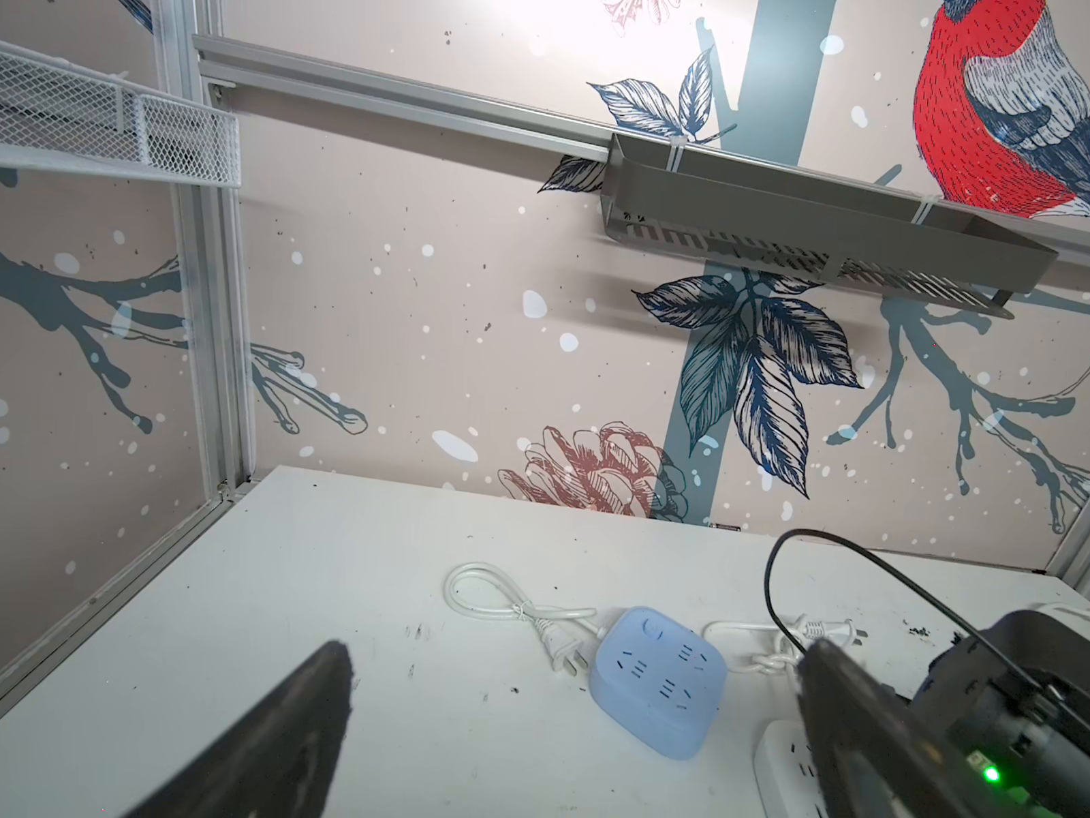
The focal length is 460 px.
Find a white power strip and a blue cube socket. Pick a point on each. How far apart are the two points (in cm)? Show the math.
White power strip: at (783, 756), depth ≈ 32.8 cm
Blue cube socket: at (660, 671), depth ≈ 37.3 cm
Offset across the image ≈ 8.5 cm
Depth offset = 37.3 − 32.8 = 4.5 cm
Distance = √(offset across the image² + depth offset²) = √(8.5² + 4.5²) = 9.6 cm
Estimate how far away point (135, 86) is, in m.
0.362
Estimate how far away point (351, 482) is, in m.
0.578
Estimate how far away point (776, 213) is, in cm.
37.6
